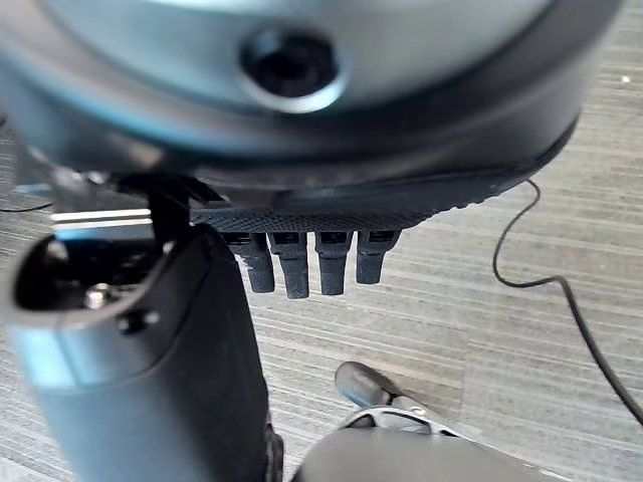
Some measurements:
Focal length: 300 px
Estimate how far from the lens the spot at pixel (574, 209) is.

0.585 m

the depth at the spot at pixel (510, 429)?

0.553 m

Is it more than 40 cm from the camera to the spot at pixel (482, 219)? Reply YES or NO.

YES

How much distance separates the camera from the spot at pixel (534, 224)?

0.594 m

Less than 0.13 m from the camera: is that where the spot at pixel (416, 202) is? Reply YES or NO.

YES

